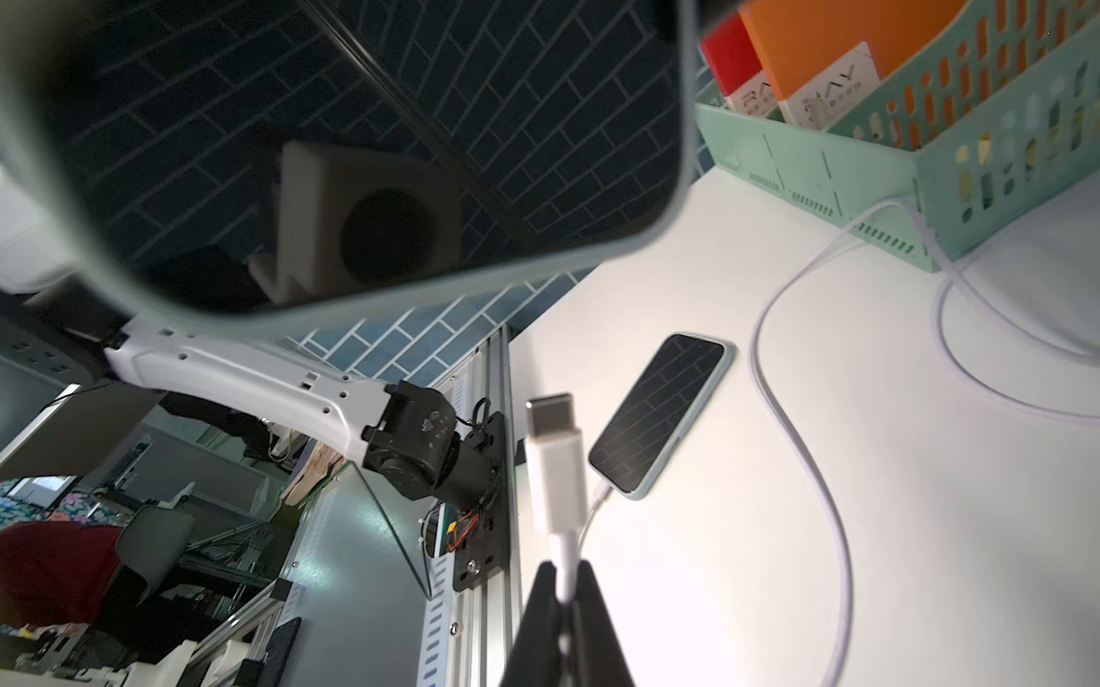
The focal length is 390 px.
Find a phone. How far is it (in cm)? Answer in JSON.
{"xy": [666, 399], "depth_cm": 33.9}
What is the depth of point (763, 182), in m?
0.421
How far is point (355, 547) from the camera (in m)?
0.563
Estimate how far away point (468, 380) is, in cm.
63.4
